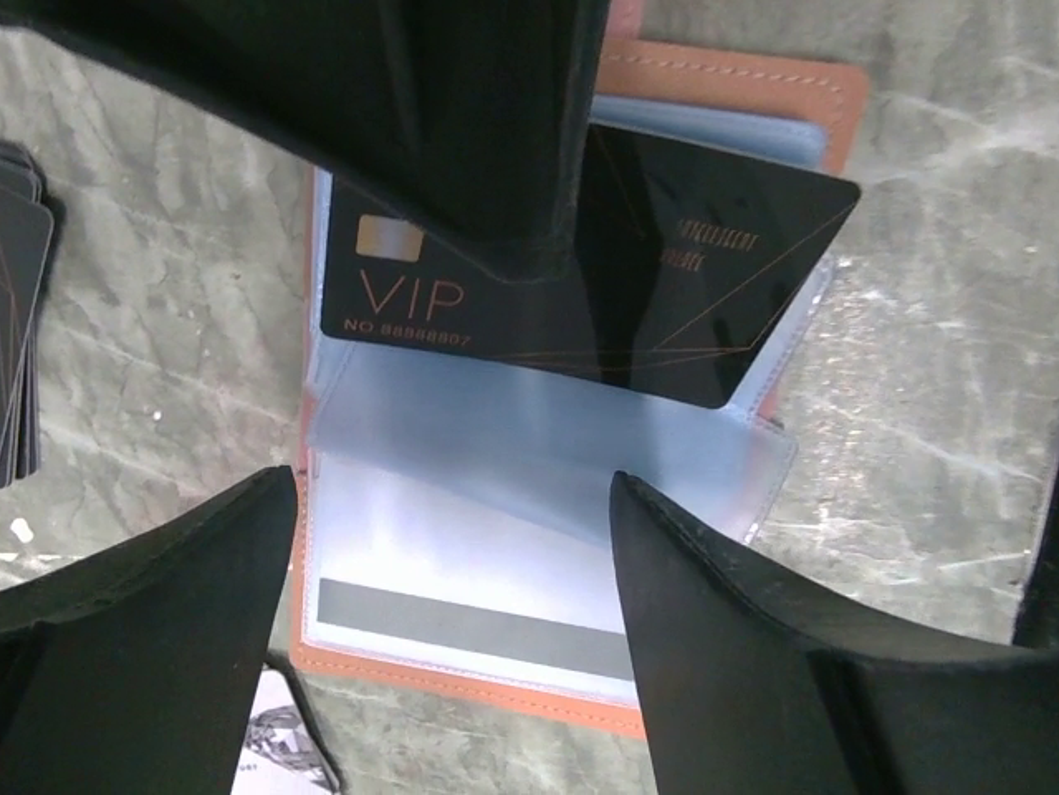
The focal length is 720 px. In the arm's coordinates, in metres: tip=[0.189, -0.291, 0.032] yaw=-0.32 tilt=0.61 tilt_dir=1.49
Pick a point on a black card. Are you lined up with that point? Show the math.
Black card: at (707, 222)
Spot straight below the gripper: (463, 461)
Error right in the picture ≈ 0.047 m
Error up in the picture ≈ 0.053 m
Picture right, in the arm's axes = (cos(yaw), sin(yaw)) = (cos(-0.32), sin(-0.32)) = (0.949, -0.315)
Picture up, in the arm's axes = (-sin(yaw), cos(yaw)) = (0.315, 0.949)
Move = error right * picture right + error up * picture up = 0.047 * (0.949, -0.315) + 0.053 * (0.315, 0.949) = (0.061, 0.035) m
Target = tip + move = (0.189, -0.291) + (0.061, 0.035) = (0.250, -0.256) m
Length of the move = sqrt(0.061^2 + 0.035^2) = 0.070 m
Lined up (within 0.02 m)? 0.070 >= 0.02, so no
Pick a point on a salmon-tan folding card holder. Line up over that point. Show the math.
Salmon-tan folding card holder: at (707, 78)
Spot straight below the gripper: (463, 461)
Error right in the picture ≈ 0.046 m
Error up in the picture ≈ 0.080 m
Picture right, in the arm's axes = (cos(yaw), sin(yaw)) = (cos(-0.32), sin(-0.32)) = (0.949, -0.315)
Picture up, in the arm's axes = (-sin(yaw), cos(yaw)) = (0.315, 0.949)
Move = error right * picture right + error up * picture up = 0.046 * (0.949, -0.315) + 0.080 * (0.315, 0.949) = (0.069, 0.061) m
Target = tip + move = (0.189, -0.291) + (0.069, 0.061) = (0.258, -0.230) m
Length of the move = sqrt(0.069^2 + 0.061^2) = 0.092 m
Lined up before moving (within 0.02 m)? 0.092 >= 0.02, so no
